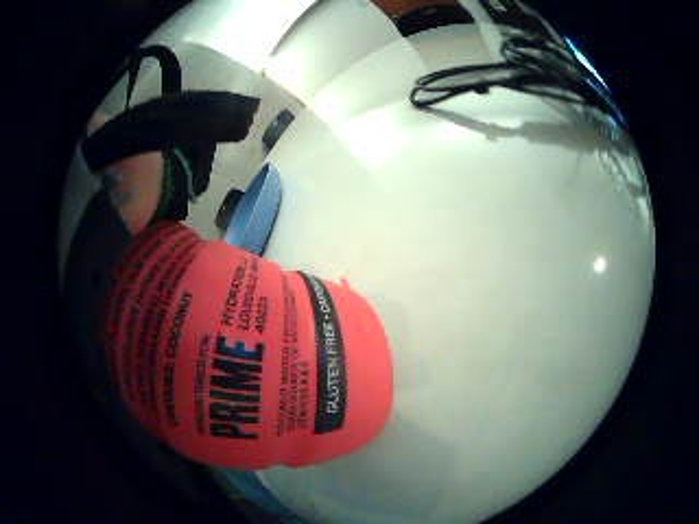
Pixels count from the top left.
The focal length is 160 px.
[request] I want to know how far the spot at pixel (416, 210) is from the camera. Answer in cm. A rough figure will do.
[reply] 7 cm
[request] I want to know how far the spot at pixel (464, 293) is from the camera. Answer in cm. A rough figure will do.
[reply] 5 cm
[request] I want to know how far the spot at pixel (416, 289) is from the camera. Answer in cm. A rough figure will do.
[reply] 6 cm
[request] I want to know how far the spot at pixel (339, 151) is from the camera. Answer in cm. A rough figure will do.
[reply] 13 cm
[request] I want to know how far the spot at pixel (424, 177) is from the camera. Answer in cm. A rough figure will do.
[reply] 7 cm
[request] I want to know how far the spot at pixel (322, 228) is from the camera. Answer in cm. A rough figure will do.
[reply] 11 cm
